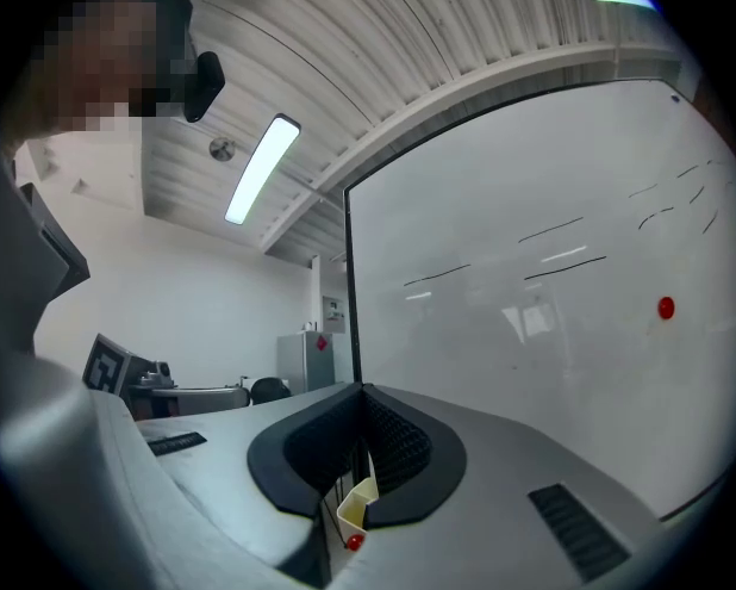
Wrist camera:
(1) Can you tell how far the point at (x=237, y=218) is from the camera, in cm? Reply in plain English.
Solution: The camera is separated from the point at (x=237, y=218) by 160.7 centimeters.
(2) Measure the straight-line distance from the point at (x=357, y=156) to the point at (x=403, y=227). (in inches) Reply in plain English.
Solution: Measured in 3D, the distance from the point at (x=357, y=156) to the point at (x=403, y=227) is 61.6 inches.
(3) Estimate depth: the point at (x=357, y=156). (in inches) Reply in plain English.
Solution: From the viewpoint of this photo, the point at (x=357, y=156) is 56.8 inches away.
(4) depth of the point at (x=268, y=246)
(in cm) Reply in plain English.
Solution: The point at (x=268, y=246) appears at a camera distance of 262.4 centimeters.
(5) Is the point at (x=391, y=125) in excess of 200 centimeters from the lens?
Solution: No
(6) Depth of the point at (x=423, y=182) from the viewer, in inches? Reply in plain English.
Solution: The point at (x=423, y=182) is at a depth of 15.0 inches.
